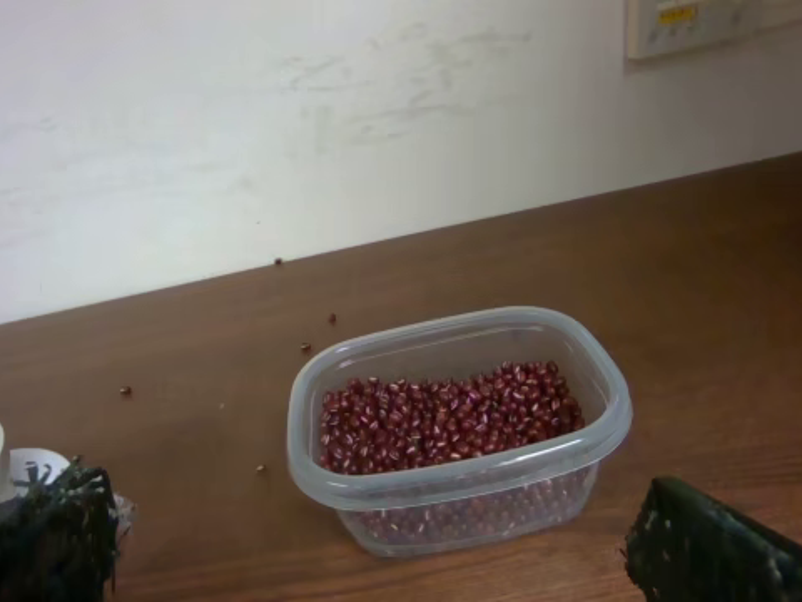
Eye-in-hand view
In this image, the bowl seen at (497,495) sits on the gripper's right.
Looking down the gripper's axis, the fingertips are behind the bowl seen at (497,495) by 11.4 centimetres.
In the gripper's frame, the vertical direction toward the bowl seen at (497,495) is down.
